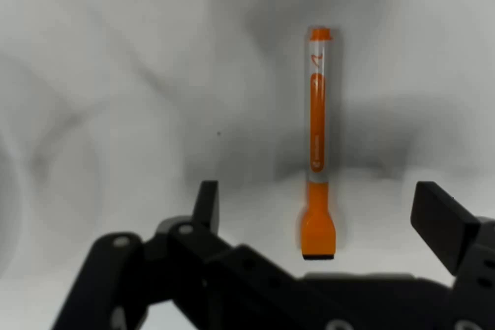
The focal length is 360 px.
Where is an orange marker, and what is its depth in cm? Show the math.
Pixel: (317, 228)
Edge pixels: (318, 27), (318, 259)
Size in pixels = 259 - 27 = 232 px
Actual size ≈ 12.3 cm
Distance = focal length · actual size / size in pixels = 360 · 12.3 / 232 = 19.1 cm
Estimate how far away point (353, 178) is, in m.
0.197
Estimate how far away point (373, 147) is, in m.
0.190
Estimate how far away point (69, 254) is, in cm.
22.5
